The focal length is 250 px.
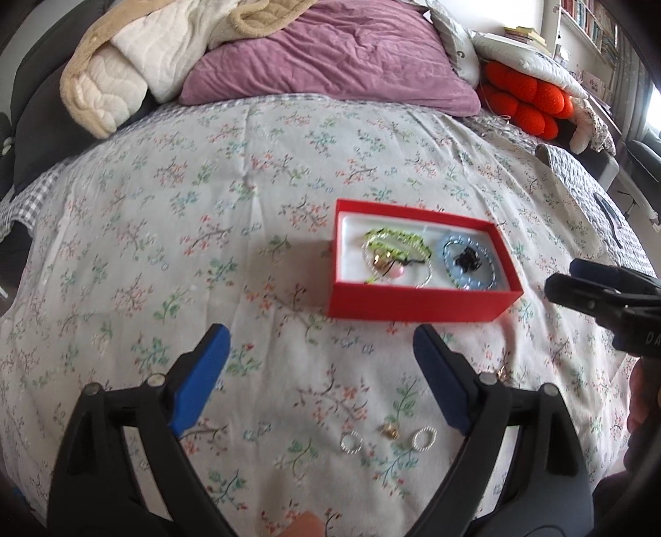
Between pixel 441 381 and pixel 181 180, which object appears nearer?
pixel 441 381

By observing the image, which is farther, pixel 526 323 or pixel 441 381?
pixel 526 323

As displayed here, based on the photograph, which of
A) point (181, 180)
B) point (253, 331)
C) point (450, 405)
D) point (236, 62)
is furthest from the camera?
point (236, 62)

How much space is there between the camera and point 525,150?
414mm

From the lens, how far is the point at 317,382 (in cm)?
17.7

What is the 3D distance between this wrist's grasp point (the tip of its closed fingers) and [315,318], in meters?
0.084

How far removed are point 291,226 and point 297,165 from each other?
0.105m

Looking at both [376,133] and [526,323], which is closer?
[526,323]

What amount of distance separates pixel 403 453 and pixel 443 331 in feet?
0.375

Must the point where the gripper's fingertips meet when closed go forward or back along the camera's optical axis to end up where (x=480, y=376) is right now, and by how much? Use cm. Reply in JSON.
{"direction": "back", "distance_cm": 6.3}

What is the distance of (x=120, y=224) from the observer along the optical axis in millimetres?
265

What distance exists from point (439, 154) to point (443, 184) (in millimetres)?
74

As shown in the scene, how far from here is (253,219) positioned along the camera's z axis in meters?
0.271

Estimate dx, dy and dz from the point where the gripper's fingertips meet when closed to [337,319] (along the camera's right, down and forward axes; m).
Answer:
(0.015, 0.017, 0.084)

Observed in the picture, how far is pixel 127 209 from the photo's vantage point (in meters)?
0.279

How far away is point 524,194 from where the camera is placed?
13.74 inches

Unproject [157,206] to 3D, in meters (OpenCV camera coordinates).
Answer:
(-0.212, -0.070, 0.279)

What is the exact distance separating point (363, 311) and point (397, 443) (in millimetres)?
114

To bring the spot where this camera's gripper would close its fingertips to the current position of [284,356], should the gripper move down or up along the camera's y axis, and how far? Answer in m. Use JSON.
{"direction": "down", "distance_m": 0.041}

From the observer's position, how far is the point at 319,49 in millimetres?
454

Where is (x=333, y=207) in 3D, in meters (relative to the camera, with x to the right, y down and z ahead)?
(0.016, -0.061, 0.292)

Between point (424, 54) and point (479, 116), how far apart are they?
0.243m

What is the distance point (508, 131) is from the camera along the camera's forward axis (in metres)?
0.476

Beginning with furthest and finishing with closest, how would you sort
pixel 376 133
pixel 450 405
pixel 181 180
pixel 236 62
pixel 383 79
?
pixel 383 79, pixel 236 62, pixel 376 133, pixel 181 180, pixel 450 405

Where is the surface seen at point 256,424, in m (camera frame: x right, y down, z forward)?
(-0.046, 0.120, 0.154)

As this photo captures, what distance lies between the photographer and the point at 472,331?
20.5cm

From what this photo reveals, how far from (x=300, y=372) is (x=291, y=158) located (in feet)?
0.900
